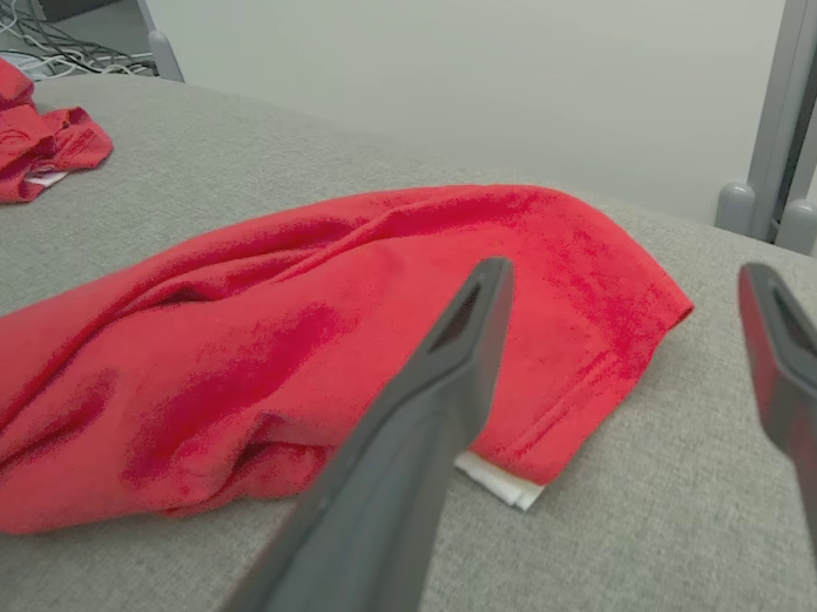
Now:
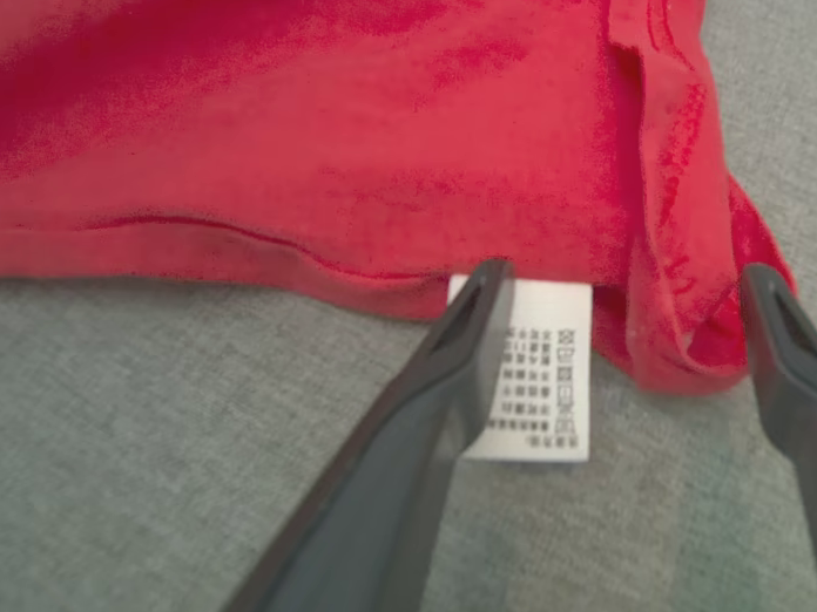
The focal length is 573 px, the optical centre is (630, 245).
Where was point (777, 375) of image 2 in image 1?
on the gripper
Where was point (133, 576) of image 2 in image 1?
out of view
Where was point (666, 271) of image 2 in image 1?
moved
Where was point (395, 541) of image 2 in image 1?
on the gripper
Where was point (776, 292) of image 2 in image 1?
on the gripper
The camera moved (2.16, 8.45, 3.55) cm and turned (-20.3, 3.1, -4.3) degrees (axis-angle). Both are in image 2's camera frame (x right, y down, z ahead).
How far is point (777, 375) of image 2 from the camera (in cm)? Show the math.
In image 1: it moves with the camera, so can't triangulate
Depth by eye ≈ 8.3 cm
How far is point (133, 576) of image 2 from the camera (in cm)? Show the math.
In image 1: out of view, so can't triangulate
Depth by eye ≈ 9.0 cm
